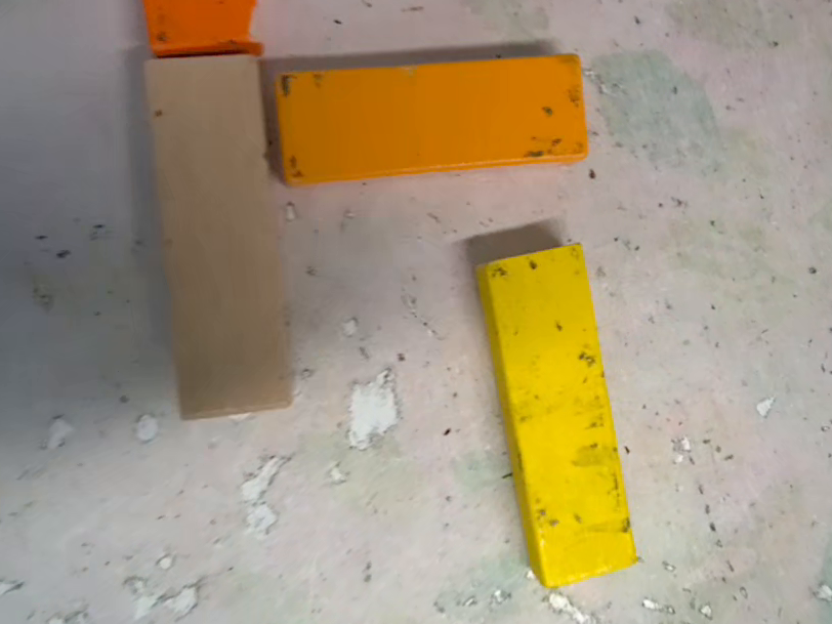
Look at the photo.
The distance between the lens and the building blocks is 7.5 inches.
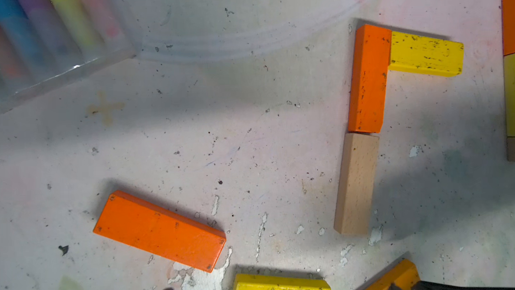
The distance between the lens and the tan bar is 8.7 inches.
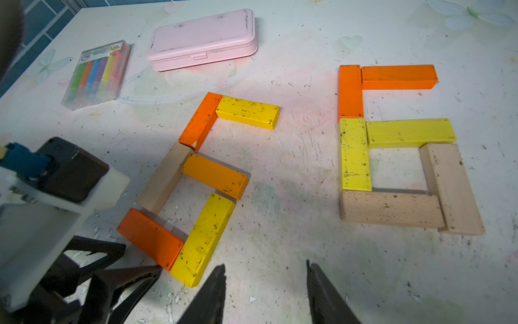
The distance between the lens and the pink case is 12.6 inches.
